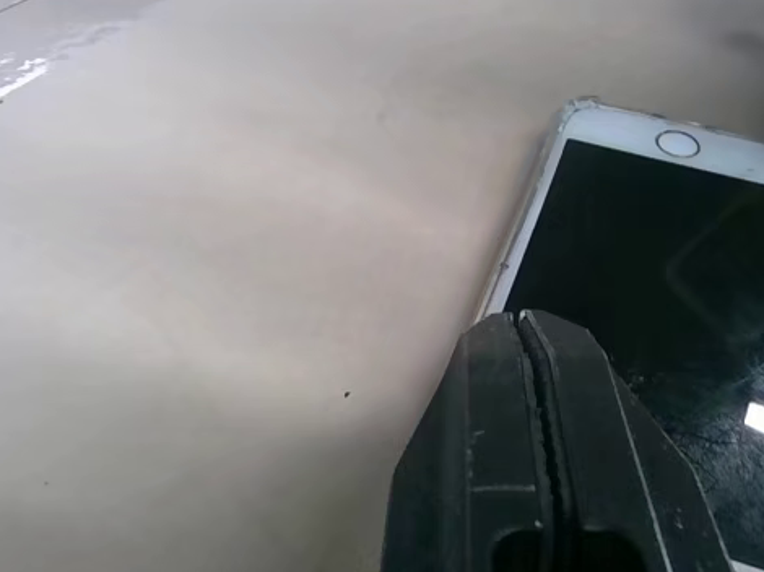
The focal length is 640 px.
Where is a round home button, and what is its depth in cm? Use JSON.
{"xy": [677, 143], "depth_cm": 15.4}
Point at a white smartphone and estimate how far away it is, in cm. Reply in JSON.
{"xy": [724, 316], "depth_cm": 12.1}
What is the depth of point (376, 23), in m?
0.187
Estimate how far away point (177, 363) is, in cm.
10.9
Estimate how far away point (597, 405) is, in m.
0.069
